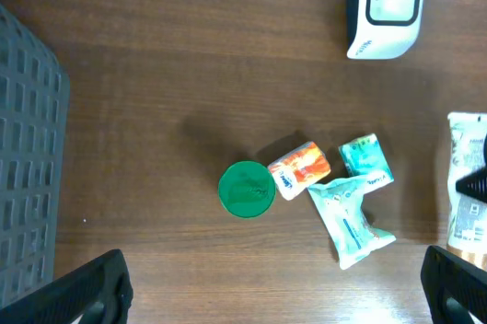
> how far do the fingers have to go forward to get to the green packet @ (363, 156)
(in m)
0.306
> right shift needed to reach the green packet @ (363, 156)?
Yep.
